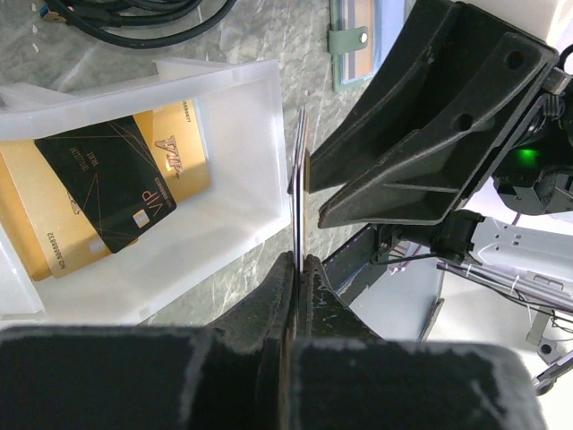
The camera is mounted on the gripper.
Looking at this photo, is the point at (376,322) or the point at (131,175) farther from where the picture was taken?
the point at (376,322)
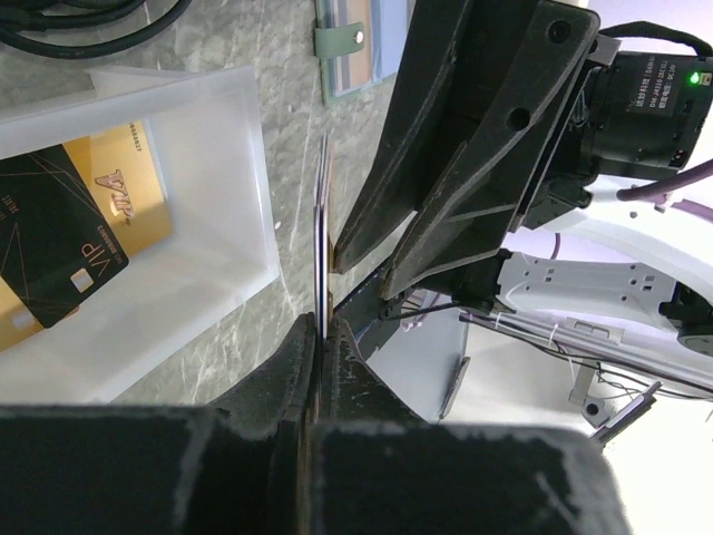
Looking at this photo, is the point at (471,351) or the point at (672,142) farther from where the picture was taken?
the point at (471,351)
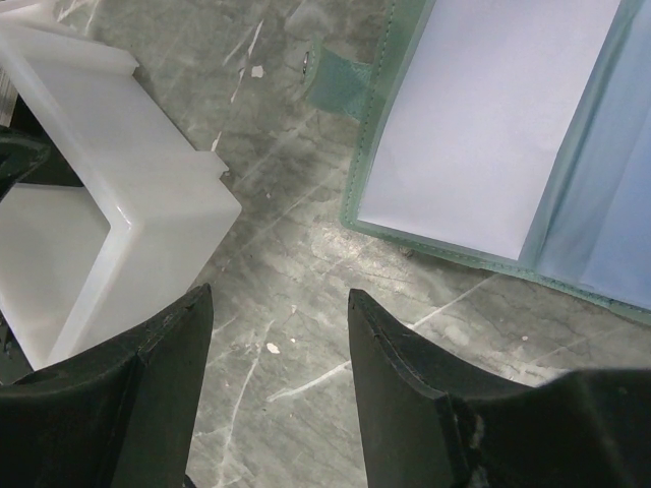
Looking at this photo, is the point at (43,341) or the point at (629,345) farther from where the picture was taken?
the point at (43,341)
